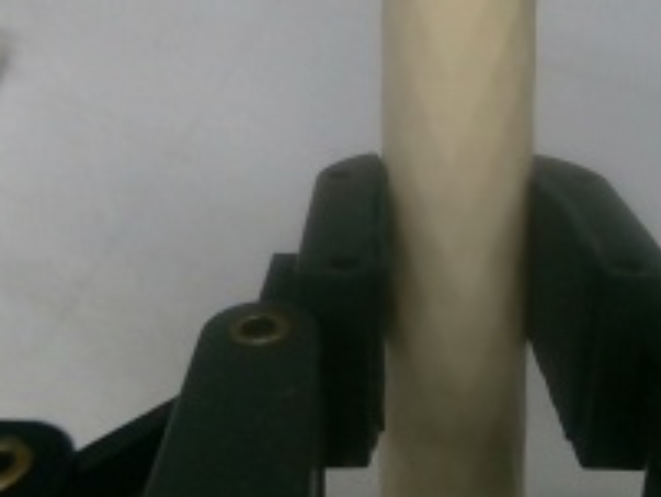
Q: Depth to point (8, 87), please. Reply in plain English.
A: Point (8, 87) has a depth from the camera of 21.7 centimeters.
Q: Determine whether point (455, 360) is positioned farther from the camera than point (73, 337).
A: no
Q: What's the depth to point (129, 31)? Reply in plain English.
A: The z-distance from the camera to point (129, 31) is 22.6 centimeters.
